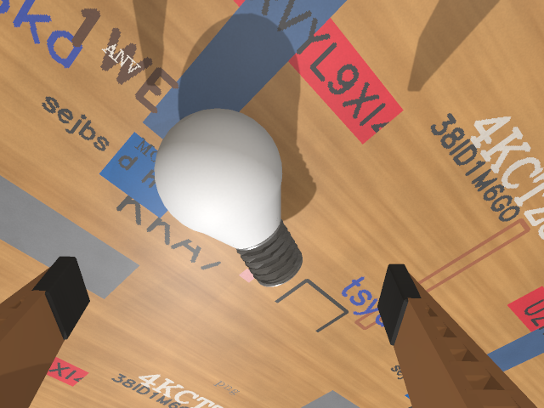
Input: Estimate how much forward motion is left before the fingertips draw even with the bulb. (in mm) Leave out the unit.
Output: 18
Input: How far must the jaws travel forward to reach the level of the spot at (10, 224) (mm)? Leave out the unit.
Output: 67
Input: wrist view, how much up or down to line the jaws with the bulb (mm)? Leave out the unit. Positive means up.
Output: 26
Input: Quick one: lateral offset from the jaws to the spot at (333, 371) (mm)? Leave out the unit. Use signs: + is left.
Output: -58
